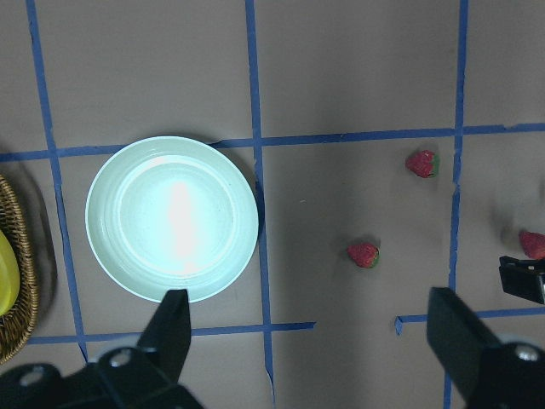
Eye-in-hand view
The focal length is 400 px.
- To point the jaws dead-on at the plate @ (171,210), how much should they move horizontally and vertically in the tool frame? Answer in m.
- left 0.146m; down 0.036m
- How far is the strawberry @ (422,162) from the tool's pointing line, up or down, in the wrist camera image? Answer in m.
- up 0.023m
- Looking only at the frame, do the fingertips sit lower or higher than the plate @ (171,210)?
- lower
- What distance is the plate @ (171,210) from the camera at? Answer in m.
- 0.473m
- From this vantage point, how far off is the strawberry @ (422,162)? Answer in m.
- 0.449m
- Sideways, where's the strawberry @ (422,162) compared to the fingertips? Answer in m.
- right 0.143m
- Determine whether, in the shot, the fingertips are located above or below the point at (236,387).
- above
